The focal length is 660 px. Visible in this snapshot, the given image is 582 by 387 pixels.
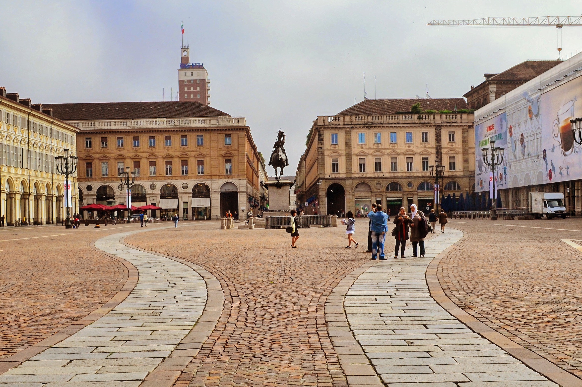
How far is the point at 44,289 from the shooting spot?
495 inches

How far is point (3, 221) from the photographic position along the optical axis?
60.9m

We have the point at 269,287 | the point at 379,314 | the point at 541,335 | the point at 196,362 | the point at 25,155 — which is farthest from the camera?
the point at 25,155

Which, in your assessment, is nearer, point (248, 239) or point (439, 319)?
point (439, 319)

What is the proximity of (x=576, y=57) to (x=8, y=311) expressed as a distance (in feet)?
191

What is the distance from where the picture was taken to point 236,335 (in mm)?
7776

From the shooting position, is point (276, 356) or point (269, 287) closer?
point (276, 356)

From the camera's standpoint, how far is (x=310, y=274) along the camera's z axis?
576 inches

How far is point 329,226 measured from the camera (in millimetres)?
48466

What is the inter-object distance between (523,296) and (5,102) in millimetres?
62375

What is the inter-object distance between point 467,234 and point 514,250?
10783 millimetres

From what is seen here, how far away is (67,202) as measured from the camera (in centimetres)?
5530

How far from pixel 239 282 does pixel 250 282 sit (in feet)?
0.72

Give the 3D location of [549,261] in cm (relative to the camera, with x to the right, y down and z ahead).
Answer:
(647, 171, 1669)

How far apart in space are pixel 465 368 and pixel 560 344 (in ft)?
5.24

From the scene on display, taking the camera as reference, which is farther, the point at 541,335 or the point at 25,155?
the point at 25,155

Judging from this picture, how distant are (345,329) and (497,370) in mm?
2441

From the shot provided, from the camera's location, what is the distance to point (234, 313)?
30.9ft

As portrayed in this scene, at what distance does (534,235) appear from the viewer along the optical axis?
28962mm

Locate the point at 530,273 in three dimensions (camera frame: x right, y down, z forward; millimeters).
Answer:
(5037, 1690, 14031)

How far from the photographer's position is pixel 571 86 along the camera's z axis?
58.4 metres

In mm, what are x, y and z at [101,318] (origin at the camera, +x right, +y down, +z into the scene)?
(-2628, 1730, 9073)

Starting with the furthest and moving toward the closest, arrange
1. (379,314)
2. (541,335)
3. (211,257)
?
(211,257), (379,314), (541,335)
